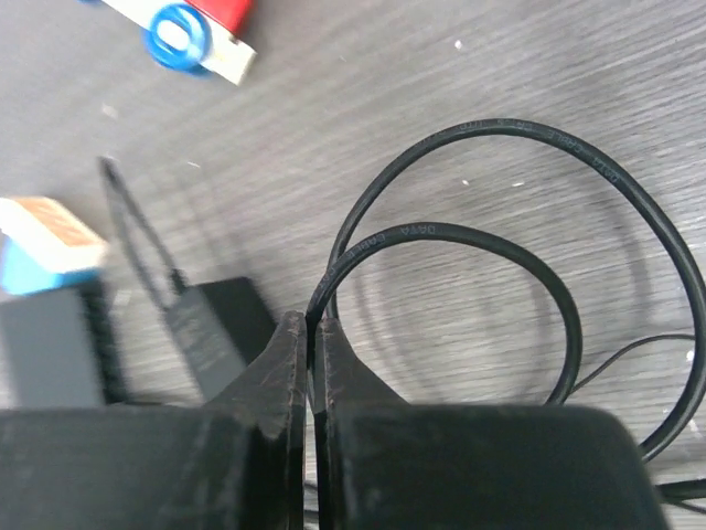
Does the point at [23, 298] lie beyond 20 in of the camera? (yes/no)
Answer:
No.
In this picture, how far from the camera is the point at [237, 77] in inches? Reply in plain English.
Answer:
Close to 8.9 in.
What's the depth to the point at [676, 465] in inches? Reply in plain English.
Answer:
Approximately 7.6 in.
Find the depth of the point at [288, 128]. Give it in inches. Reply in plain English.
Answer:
Close to 9.5 in.
